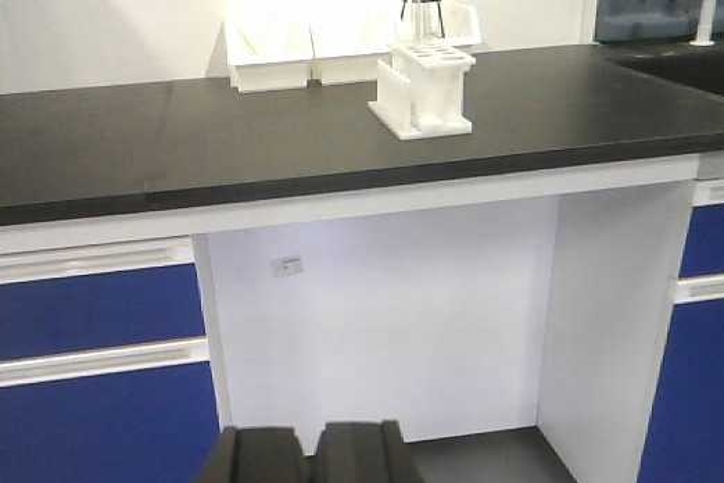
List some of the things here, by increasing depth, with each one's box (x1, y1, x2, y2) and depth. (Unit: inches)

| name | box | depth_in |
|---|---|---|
| white wall outlet | [270, 255, 304, 278] | 51.0 |
| white plastic tray | [225, 10, 313, 92] | 56.7 |
| white plastic tray | [311, 0, 398, 85] | 57.8 |

